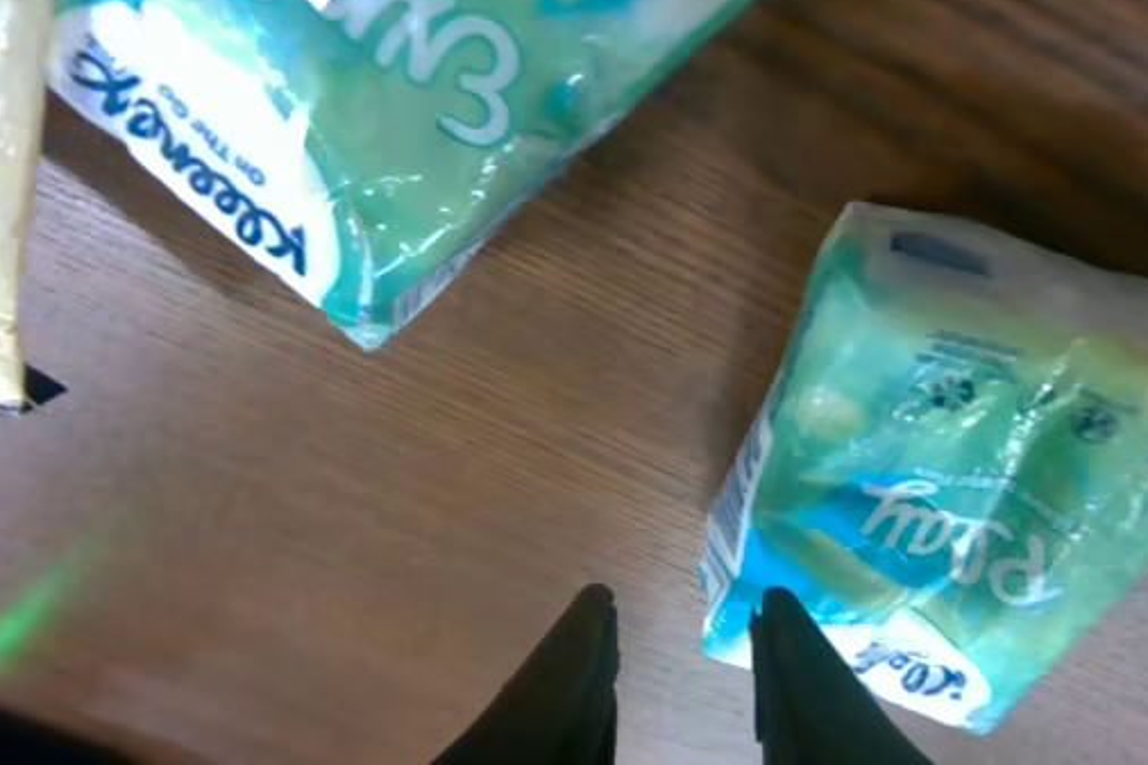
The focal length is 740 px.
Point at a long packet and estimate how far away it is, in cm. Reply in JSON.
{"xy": [1019, 414], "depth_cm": 8.3}
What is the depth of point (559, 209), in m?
0.110
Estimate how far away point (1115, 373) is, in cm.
8.0
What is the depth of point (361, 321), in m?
0.092
